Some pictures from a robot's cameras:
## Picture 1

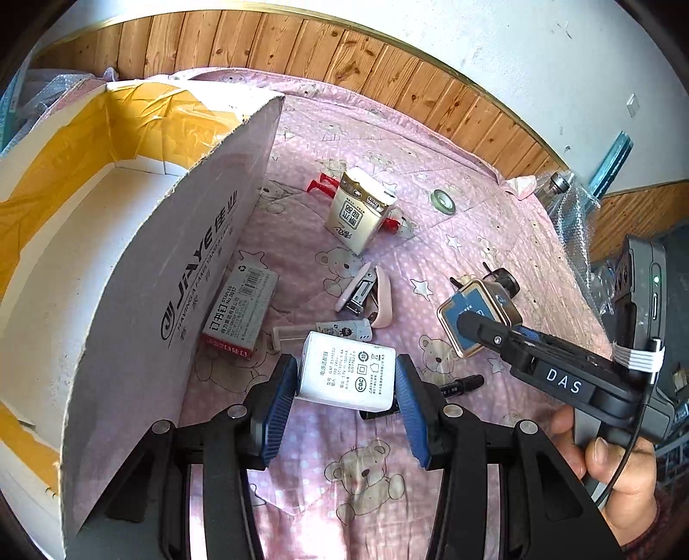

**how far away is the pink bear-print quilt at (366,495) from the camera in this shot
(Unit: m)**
I'd say 0.148 m.

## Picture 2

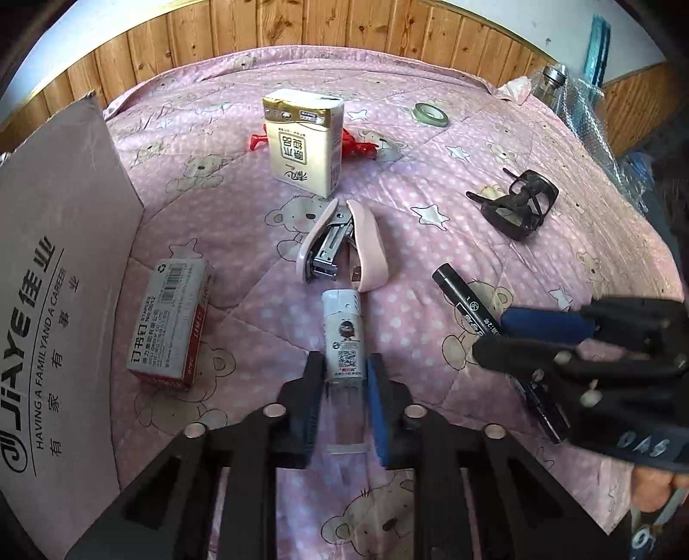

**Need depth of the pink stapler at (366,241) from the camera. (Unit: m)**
0.138 m.

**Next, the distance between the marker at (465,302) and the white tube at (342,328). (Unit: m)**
approx 0.073 m

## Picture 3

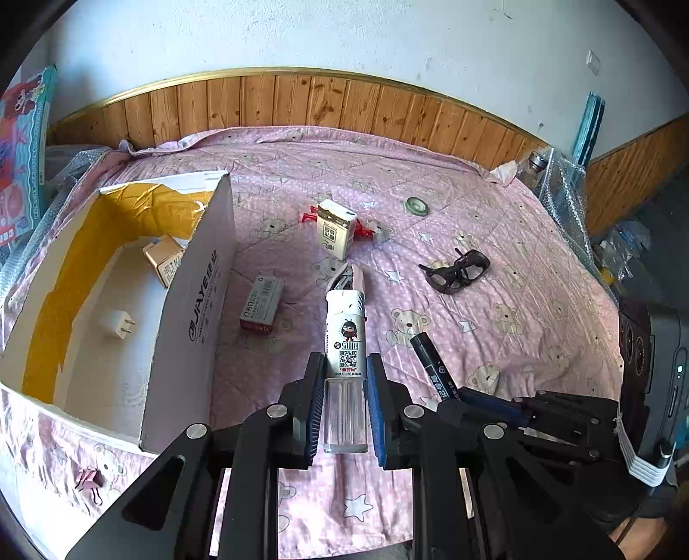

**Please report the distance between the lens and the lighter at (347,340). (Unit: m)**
Depth: 0.121 m.

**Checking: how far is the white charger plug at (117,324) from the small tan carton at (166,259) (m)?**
Somewhere around 0.105 m.

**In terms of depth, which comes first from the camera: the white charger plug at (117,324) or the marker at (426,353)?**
The marker is the nearer one.

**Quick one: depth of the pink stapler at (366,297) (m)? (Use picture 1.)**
It's 0.226 m away.

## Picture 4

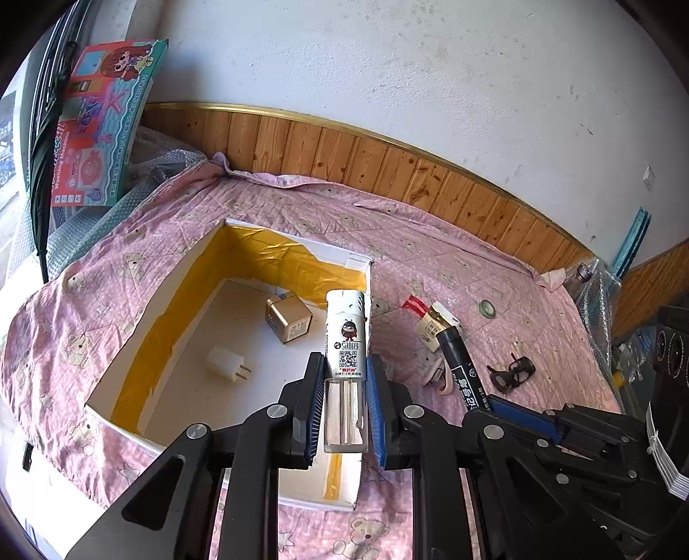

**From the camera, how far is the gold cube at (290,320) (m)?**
Looks like 0.343 m.

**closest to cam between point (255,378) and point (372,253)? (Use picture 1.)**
Point (255,378) is closer to the camera.

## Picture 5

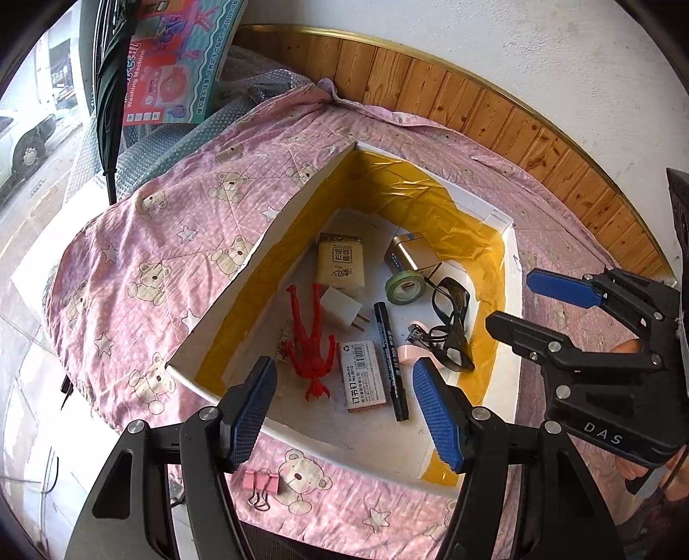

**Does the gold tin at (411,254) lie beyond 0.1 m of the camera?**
yes

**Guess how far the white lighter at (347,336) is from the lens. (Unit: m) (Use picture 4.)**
Depth: 0.123 m.

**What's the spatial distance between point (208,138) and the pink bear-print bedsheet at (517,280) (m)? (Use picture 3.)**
My estimate is 0.810 m.

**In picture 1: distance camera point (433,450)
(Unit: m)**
About 0.063 m.

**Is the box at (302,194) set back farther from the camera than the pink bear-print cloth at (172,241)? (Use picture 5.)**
no

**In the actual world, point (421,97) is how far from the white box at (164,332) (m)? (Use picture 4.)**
Looks like 0.745 m.

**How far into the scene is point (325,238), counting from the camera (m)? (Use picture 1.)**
Maybe 0.268 m.

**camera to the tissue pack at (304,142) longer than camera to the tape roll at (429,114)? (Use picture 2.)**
no

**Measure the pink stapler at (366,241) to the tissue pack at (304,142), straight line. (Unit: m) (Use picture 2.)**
roughly 0.080 m

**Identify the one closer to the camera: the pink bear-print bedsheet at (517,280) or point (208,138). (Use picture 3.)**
Pretty sure it's the pink bear-print bedsheet at (517,280).

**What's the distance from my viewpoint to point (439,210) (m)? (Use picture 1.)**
It's about 0.397 m away.

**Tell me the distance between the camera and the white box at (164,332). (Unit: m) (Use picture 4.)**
About 0.249 m from the camera.

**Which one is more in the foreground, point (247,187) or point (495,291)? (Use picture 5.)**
It looks like point (495,291) is nearer.

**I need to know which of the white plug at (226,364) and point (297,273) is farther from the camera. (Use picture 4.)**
It's point (297,273).

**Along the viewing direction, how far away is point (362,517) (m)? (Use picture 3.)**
It's about 0.174 m away.

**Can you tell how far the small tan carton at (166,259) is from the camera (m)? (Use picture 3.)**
Close to 0.274 m.

